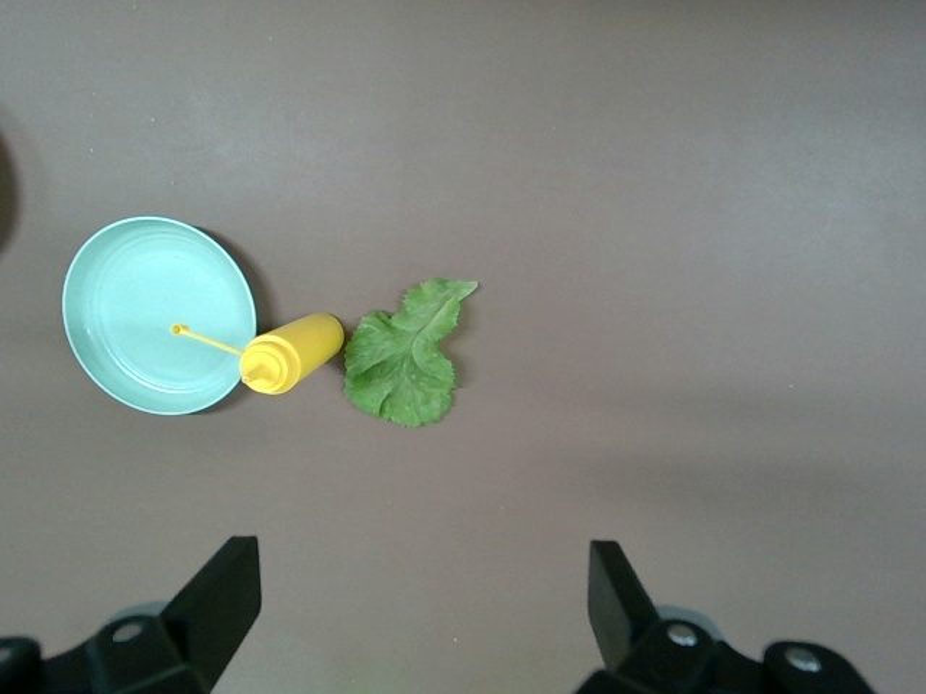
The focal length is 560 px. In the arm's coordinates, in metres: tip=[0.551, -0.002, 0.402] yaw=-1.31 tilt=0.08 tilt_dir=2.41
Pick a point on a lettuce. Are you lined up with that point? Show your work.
Lettuce: at (407, 354)
Spot straight below the gripper: (479, 344)
Offset right in the picture ≈ -0.070 m
Offset up in the picture ≈ -0.008 m
Picture right, in the arm's axes = (cos(yaw), sin(yaw)) = (cos(-1.31), sin(-1.31)) = (0.258, -0.966)
Picture up, in the arm's axes = (-sin(yaw), cos(yaw)) = (0.966, 0.258)
Move = offset right · picture right + offset up · picture up = -0.070 · (0.258, -0.966) + (-0.008) · (0.966, 0.258) = (-0.026, 0.066) m
Goal = tip + move = (0.551, -0.002) + (-0.026, 0.066) = (0.525, 0.064) m
Distance to move = √((-0.026)² + 0.066²) = 0.071 m
Lined up (within 0.02 m)? 0.071 ≥ 0.02, so no
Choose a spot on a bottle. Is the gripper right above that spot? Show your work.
Bottle: at (290, 354)
Spot straight below the gripper: (479, 344)
Offset right in the picture ≈ -0.139 m
Offset up in the picture ≈ 0.014 m
Picture right, in the arm's axes = (cos(yaw), sin(yaw)) = (cos(-1.31), sin(-1.31)) = (0.258, -0.966)
Picture up, in the arm's axes = (-sin(yaw), cos(yaw)) = (0.966, 0.258)
Move = offset right · picture right + offset up · picture up = -0.139 · (0.258, -0.966) + 0.014 · (0.966, 0.258) = (-0.022, 0.138) m
Goal = tip + move = (0.551, -0.002) + (-0.022, 0.138) = (0.529, 0.136) m
Distance to move = √((-0.022)² + 0.138²) = 0.140 m
Lined up (within 0.02 m)? 0.140 ≥ 0.02, so no
